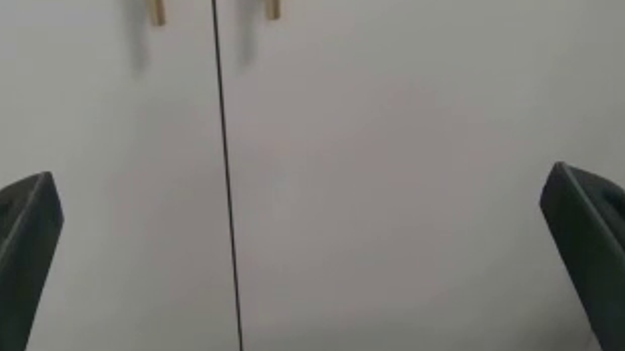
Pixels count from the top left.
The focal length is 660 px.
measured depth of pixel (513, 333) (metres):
0.792
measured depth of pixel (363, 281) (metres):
0.696
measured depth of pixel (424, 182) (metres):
0.629
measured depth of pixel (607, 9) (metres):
0.557
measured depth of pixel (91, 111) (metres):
0.519
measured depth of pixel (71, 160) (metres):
0.541
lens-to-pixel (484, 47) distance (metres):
0.555
